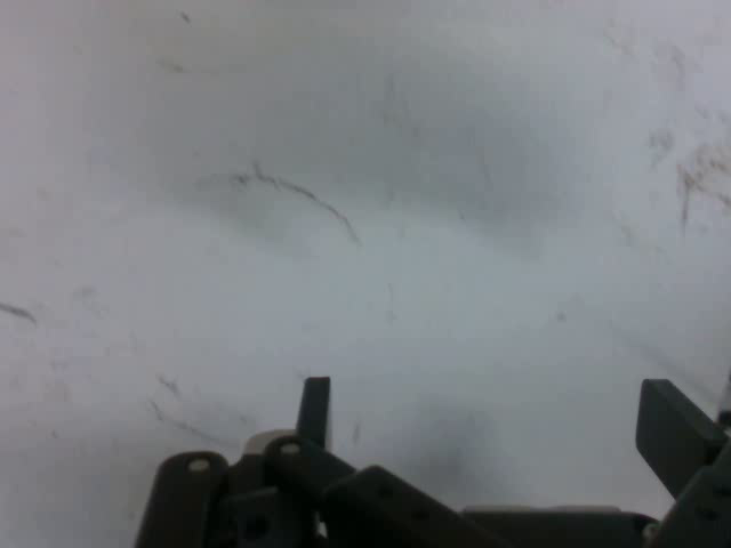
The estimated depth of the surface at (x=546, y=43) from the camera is 0.241 m.
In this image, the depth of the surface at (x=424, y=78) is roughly 0.241 m.
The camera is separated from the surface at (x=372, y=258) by 0.250 m.
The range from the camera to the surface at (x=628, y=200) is 0.250 m.
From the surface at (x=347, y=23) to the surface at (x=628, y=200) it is 0.117 m.
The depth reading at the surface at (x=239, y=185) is 0.244 m.
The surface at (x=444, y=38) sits 0.239 m from the camera.
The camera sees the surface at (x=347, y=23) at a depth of 0.237 m.
